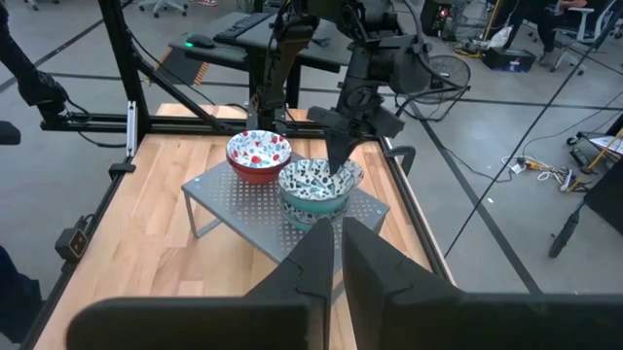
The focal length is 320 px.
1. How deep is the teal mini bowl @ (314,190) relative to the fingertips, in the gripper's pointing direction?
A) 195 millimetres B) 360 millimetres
B)
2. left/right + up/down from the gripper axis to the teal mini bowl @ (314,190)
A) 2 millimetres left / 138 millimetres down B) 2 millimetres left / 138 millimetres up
A)
